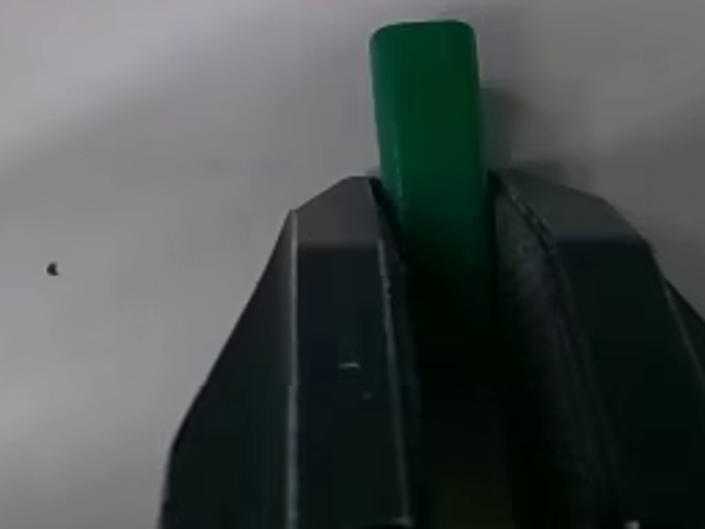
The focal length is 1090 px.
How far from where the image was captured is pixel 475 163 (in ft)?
0.311

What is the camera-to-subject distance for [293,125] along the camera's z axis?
108 mm

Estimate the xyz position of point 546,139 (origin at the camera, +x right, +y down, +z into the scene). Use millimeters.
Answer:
(19, -12, 106)

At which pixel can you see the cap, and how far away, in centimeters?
(425, 119), 9.6 centimeters

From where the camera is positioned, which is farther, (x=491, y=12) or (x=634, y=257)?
(x=491, y=12)

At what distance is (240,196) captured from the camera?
4.11 inches

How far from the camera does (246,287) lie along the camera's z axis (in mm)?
100

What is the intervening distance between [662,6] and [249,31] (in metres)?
0.043

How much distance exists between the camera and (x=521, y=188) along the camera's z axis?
3.54 inches

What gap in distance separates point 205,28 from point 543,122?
0.037 metres

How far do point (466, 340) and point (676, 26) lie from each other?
0.043 meters

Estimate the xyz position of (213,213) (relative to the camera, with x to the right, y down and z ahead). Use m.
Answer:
(-0.013, -0.005, 0.104)

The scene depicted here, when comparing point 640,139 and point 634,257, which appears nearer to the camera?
point 634,257

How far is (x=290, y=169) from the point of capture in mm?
105

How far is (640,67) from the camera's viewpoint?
0.110 metres

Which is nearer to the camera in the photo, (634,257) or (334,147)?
(634,257)

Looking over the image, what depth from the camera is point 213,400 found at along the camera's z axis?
69 millimetres

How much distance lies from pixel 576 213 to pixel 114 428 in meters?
0.044
